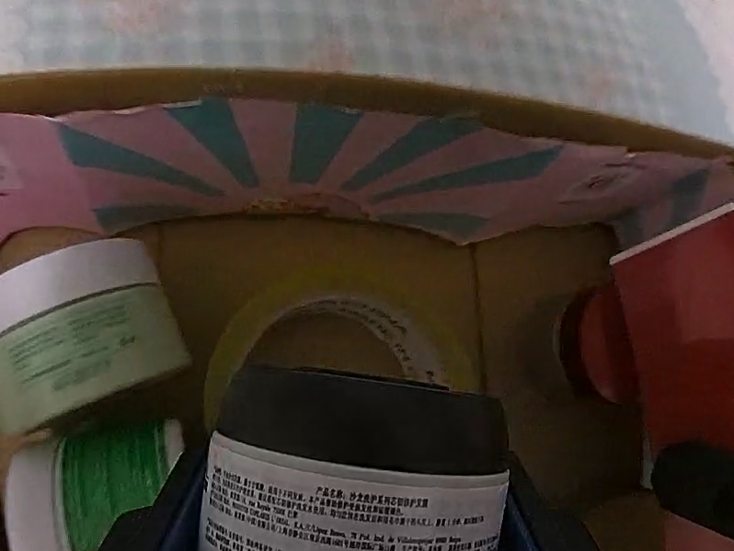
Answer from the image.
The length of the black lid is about 49 millimetres.
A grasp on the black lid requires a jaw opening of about 13 millimetres.
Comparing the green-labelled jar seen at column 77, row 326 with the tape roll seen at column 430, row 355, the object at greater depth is the tape roll.
